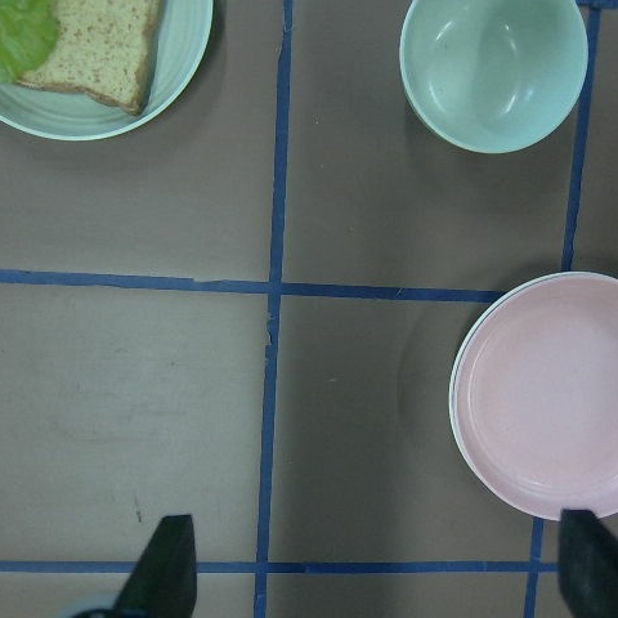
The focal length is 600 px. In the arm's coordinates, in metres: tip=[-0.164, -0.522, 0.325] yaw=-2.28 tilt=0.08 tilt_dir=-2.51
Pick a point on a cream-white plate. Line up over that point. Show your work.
Cream-white plate: at (46, 115)
Spot straight below the gripper: (310, 331)
Gap right in the image ≈ -0.195 m
Gap up in the image ≈ 0.170 m
Image right, in the arm's axes = (cos(yaw), sin(yaw)) = (cos(-2.28), sin(-2.28)) = (-0.651, -0.759)
Image up, in the arm's axes = (-sin(yaw), cos(yaw)) = (0.759, -0.651)
Move = gap right × image right + gap up × image up = -0.195 × (-0.651, -0.759) + 0.170 × (0.759, -0.651) = (0.256, 0.037) m
New position = tip + move = (-0.164, -0.522) + (0.256, 0.037) = (0.092, -0.485) m
Length of the move = √(0.256² + 0.037²) = 0.259 m
Lined up to begin with (within 0.02 m)? 0.259 ≥ 0.02, so no
